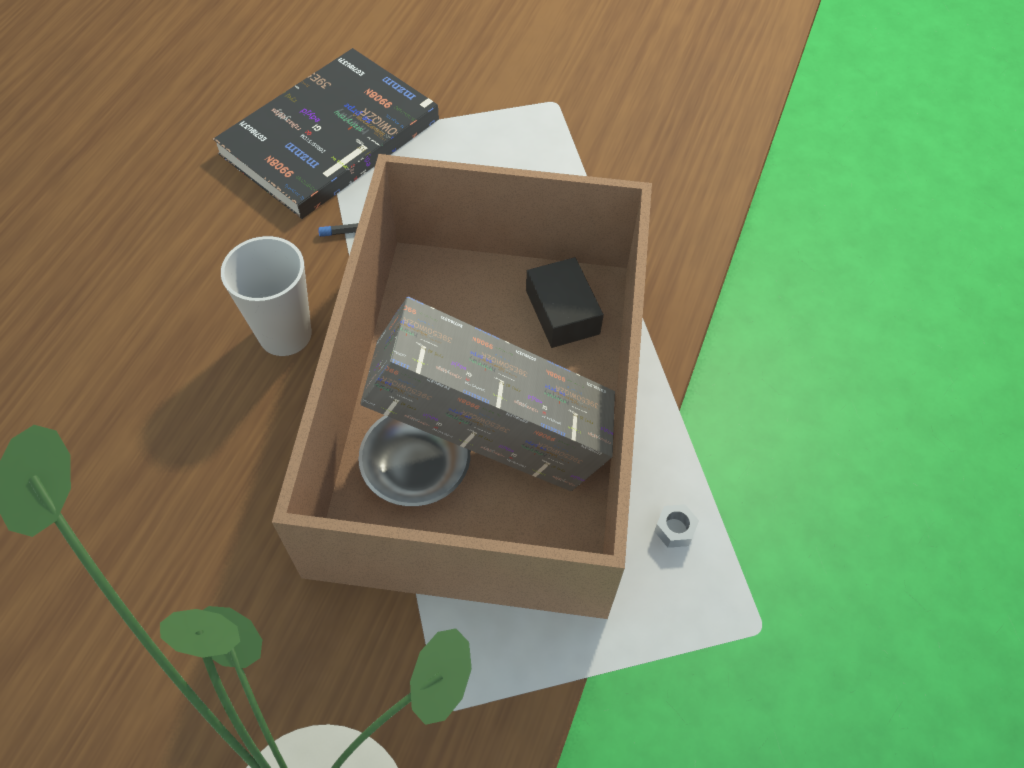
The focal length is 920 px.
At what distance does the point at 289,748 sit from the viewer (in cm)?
60.5

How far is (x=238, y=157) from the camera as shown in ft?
3.28

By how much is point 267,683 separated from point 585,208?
20.13 inches

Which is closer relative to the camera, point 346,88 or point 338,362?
point 338,362

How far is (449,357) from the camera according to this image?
73.0cm

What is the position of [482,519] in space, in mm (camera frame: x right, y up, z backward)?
(-26, -119, -802)

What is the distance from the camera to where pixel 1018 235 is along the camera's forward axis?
1.89m

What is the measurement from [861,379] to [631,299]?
3.412ft

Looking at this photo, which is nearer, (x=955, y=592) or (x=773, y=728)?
(x=773, y=728)

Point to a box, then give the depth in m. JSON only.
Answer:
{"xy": [490, 396], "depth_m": 0.729}

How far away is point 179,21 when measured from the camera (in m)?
1.15

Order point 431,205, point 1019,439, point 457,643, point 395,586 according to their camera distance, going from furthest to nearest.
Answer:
point 1019,439 > point 431,205 > point 395,586 > point 457,643

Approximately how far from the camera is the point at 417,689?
492mm

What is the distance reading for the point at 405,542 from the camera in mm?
672

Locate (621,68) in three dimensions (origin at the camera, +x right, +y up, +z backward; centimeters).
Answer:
(13.4, 38.6, -112.0)

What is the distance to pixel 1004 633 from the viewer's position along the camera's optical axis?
4.767 feet

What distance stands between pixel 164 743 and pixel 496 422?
0.36 m

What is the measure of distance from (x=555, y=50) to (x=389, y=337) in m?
0.56
